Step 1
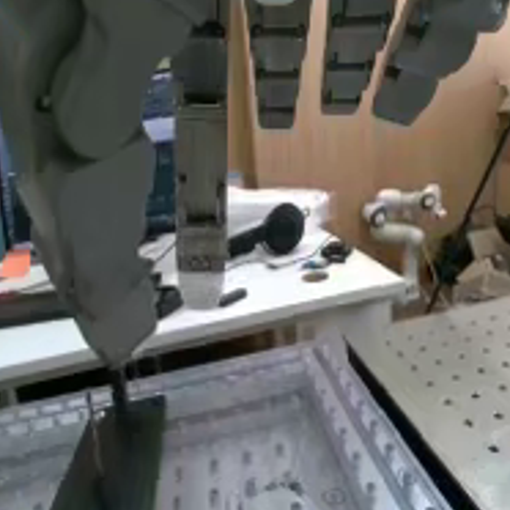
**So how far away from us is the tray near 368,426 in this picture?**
28.8 centimeters.

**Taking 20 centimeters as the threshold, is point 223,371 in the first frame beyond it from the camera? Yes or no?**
Yes.

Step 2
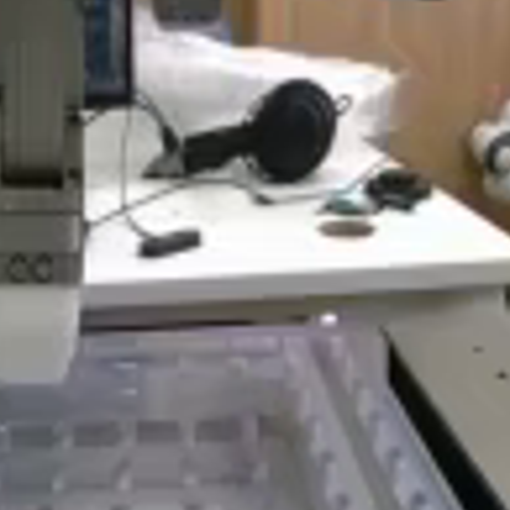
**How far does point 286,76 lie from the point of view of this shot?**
107.1 centimeters.

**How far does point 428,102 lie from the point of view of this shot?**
264.4 centimeters.

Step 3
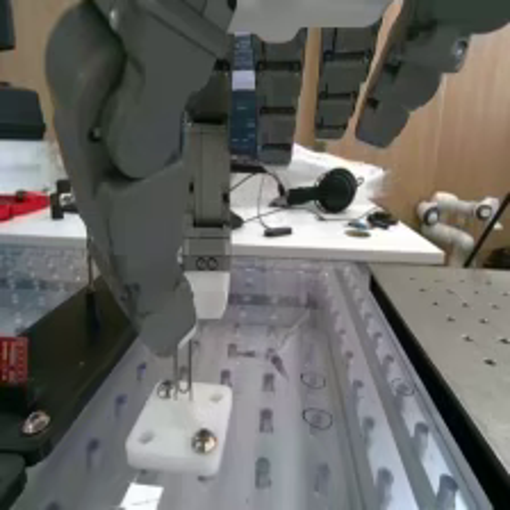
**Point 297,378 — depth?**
18.0 centimeters.

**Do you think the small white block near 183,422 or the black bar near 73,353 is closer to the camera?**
The small white block.

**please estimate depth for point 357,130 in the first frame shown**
266.6 centimeters.

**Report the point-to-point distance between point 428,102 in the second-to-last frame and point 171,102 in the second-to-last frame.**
176.7 centimeters.

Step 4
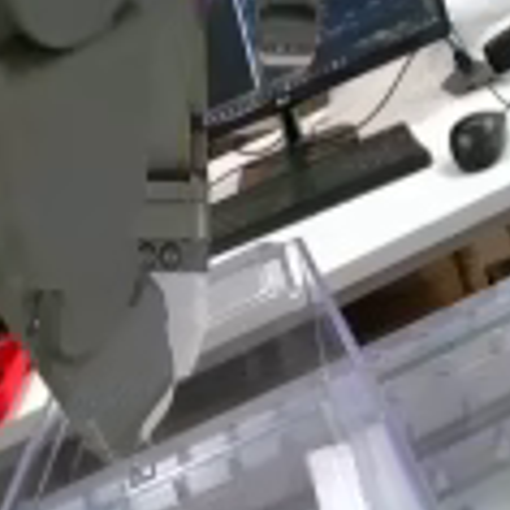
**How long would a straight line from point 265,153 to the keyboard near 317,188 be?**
31.6 centimeters.

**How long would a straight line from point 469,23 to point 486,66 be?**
7.3 centimeters.

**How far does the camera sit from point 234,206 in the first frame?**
108.5 centimeters.

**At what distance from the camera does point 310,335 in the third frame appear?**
22.0 centimeters.

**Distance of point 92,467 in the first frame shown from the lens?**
27.6 centimeters.

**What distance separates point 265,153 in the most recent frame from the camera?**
105.5 centimeters.

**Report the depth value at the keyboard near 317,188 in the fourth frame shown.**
75.4 centimeters.

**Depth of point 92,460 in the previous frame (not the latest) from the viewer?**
12.9 centimeters.

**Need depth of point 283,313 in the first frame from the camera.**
70.7 centimeters.

